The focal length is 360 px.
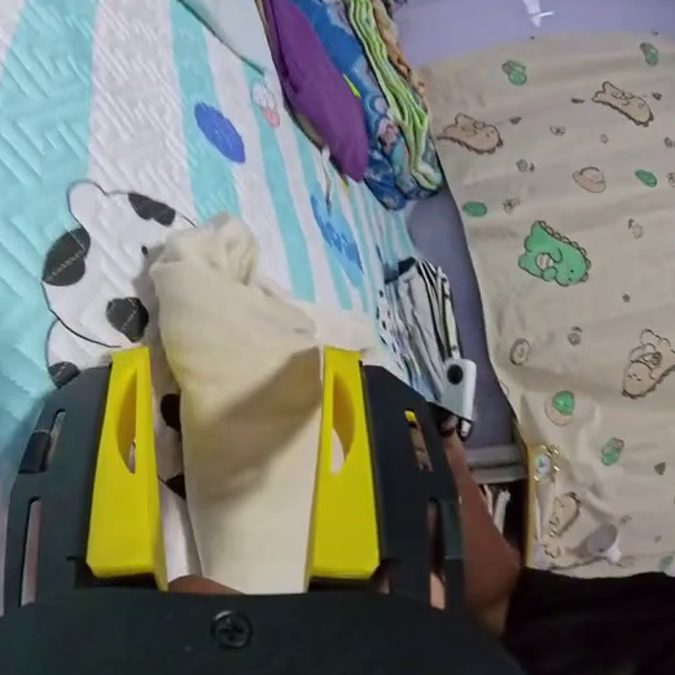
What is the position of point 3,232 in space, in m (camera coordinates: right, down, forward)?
(-0.134, -0.046, 0.103)

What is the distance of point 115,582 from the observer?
5.0cm

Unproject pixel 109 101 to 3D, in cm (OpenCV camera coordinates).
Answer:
(-13.6, -15.6, 17.3)

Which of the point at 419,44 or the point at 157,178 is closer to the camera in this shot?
the point at 157,178

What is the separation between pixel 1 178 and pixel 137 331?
4.10 inches

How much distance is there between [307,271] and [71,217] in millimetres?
302

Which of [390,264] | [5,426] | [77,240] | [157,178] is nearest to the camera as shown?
[5,426]

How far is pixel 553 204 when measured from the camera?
109.2cm

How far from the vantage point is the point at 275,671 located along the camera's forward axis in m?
0.039

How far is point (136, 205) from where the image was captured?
18.6 cm

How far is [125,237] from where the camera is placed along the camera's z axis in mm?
174

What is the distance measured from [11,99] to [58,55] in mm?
60

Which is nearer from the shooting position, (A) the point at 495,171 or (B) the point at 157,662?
(B) the point at 157,662

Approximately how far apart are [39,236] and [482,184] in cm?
131.5

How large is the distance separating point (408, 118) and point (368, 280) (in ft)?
1.547

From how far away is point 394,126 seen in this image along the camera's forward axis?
84.3 centimetres

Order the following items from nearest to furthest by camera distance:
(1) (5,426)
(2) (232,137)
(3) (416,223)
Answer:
(1) (5,426)
(2) (232,137)
(3) (416,223)

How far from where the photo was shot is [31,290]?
0.114 metres

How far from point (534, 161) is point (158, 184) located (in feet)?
4.322

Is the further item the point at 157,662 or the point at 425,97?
the point at 425,97

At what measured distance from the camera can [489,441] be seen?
1.265 meters

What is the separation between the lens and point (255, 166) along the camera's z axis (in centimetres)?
35.8

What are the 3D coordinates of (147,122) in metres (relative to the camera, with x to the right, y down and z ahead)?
(-0.125, -0.156, 0.206)
